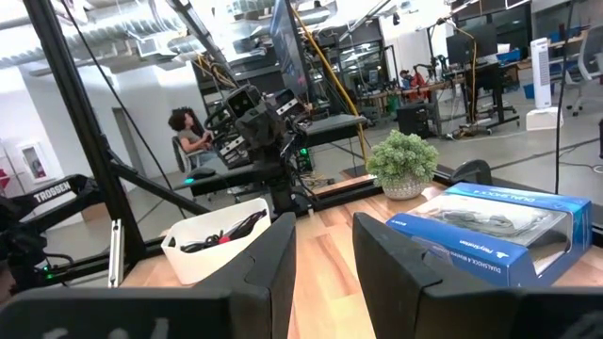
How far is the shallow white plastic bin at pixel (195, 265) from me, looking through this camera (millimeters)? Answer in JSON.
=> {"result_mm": 518}
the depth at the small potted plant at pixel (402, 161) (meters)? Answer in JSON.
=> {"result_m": 0.612}
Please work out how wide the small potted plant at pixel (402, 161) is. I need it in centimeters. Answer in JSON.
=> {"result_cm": 12.9}
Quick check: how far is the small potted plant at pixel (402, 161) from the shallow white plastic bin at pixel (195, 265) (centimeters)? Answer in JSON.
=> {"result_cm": 43.6}
